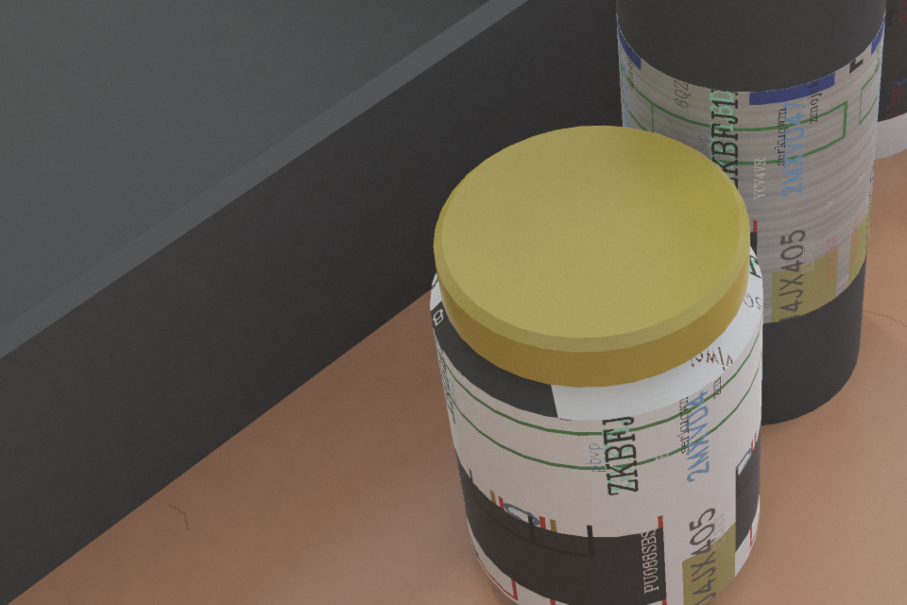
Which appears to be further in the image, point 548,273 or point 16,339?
point 16,339

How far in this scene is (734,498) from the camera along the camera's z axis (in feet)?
1.384

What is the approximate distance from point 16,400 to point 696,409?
161mm

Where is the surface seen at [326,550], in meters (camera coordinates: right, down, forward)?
(-0.032, 0.063, 0.471)

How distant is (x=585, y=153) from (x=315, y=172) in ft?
0.295

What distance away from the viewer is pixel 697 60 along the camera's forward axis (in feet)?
1.303

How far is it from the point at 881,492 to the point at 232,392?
0.169 metres

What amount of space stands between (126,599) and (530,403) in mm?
140

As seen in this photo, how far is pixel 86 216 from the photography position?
1.840 feet

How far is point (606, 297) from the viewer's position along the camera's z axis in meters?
0.376

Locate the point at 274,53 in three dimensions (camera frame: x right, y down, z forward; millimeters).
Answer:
(-58, -81, 604)

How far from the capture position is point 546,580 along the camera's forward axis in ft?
1.410

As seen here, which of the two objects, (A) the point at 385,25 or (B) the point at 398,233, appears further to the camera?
(A) the point at 385,25

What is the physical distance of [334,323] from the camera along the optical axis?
0.506m

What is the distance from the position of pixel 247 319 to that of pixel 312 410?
0.038m

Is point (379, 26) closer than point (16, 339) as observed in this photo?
No

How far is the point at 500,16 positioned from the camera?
490 mm

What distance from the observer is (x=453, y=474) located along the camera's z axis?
1.585ft

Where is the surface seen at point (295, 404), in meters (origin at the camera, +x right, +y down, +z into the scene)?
(-0.043, 0.028, 0.505)

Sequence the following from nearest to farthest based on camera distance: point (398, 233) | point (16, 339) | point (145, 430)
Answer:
point (16, 339)
point (145, 430)
point (398, 233)

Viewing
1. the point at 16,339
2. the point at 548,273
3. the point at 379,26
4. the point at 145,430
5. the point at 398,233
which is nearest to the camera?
the point at 548,273

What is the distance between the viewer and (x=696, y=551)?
423 mm

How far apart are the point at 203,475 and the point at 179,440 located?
0.042 ft
